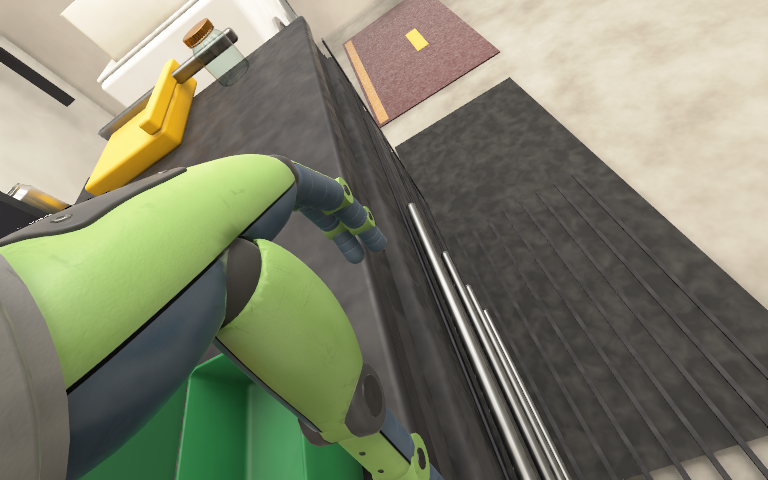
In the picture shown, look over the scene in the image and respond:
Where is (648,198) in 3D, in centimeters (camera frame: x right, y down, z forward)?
(86.4, -13.5, 110.1)

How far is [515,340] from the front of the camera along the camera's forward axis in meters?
1.055

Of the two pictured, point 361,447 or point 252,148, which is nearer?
point 361,447

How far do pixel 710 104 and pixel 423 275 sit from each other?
1.376 metres

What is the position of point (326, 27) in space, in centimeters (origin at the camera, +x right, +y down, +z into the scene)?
(-51.0, -188.5, 299.0)

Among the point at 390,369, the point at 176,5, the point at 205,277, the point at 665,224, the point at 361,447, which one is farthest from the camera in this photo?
the point at 176,5

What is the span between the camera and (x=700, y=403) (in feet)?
2.618

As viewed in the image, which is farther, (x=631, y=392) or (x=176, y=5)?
(x=176, y=5)

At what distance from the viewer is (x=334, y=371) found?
3.51 inches

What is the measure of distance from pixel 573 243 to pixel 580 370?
406mm

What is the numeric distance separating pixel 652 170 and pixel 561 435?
905 millimetres

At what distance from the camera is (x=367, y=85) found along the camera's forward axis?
2.290 metres

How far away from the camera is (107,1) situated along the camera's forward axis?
1256mm

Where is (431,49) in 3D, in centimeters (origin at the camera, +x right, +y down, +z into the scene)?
(30.3, -121.3, 214.7)

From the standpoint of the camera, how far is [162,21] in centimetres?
133.7

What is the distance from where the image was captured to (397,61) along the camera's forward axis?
227.1 cm

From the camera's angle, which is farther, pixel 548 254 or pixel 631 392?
pixel 548 254

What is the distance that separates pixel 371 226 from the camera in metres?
0.208

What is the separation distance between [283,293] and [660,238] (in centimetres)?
126.1

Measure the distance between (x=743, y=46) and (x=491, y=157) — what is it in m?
0.923

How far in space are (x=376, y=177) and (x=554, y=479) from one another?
46.0 centimetres

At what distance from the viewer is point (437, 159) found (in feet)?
5.301

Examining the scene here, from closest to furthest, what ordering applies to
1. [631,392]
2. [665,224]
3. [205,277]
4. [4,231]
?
[205,277] < [4,231] < [631,392] < [665,224]
